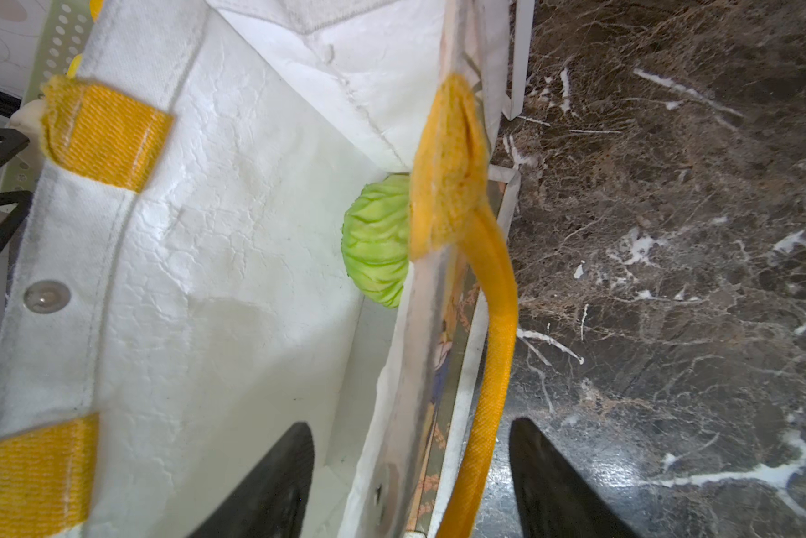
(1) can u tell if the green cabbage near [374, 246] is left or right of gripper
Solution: Left, I think.
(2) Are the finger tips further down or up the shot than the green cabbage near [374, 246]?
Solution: In the shot, the finger tips appear further down.
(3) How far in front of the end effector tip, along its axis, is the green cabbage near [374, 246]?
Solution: It's 13.1 centimetres.
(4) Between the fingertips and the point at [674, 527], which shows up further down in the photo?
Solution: The point at [674, 527] is further down in the photo.
